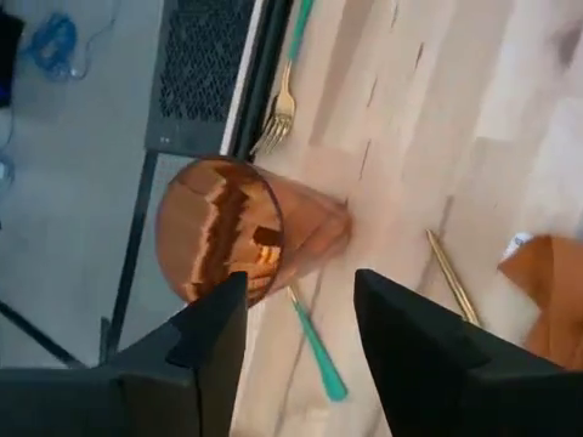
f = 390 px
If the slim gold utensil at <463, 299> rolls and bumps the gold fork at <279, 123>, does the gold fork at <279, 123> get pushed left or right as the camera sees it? Left.
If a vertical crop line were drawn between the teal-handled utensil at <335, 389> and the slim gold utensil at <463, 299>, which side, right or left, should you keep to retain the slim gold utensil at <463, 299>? Right.
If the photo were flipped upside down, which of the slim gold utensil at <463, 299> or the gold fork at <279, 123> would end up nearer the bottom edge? The gold fork.
